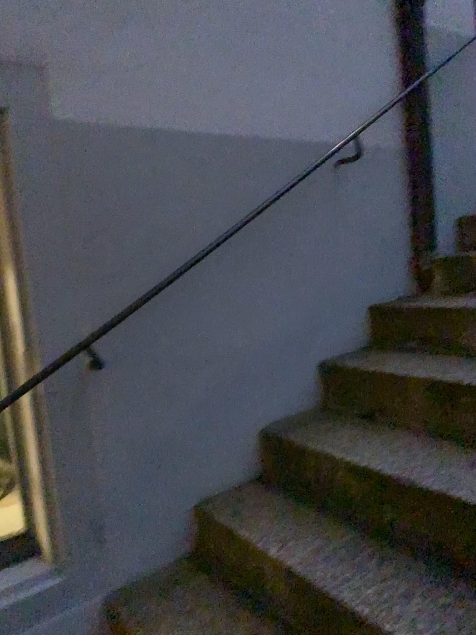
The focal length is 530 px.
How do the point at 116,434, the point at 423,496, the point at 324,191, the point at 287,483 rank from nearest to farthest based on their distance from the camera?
the point at 423,496, the point at 116,434, the point at 287,483, the point at 324,191

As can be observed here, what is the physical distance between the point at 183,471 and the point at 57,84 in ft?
4.07

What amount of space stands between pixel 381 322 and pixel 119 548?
4.25 feet

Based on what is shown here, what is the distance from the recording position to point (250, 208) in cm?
190

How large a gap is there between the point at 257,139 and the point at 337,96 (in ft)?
1.62

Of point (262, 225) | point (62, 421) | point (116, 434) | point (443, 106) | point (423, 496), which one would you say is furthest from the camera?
point (443, 106)

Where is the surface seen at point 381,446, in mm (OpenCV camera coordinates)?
(452, 424, 1648)

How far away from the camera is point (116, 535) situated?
1605 millimetres

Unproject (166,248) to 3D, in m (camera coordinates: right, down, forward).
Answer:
(-0.23, -0.20, 1.69)

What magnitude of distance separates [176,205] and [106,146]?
0.28 meters

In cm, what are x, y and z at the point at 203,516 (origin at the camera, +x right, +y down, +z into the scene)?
(-11, 65, 167)

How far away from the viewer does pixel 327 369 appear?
2.05m

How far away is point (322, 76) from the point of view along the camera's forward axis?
2133 millimetres

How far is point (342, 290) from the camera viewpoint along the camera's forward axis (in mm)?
2219

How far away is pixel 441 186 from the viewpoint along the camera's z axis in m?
2.52

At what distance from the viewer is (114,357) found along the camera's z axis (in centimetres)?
159

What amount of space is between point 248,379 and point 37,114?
3.57 feet

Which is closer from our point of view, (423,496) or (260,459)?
(423,496)

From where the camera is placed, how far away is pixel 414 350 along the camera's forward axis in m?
2.06

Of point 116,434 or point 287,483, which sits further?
point 287,483

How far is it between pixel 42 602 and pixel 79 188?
1173mm

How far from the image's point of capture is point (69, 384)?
151cm

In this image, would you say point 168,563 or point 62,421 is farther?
point 168,563
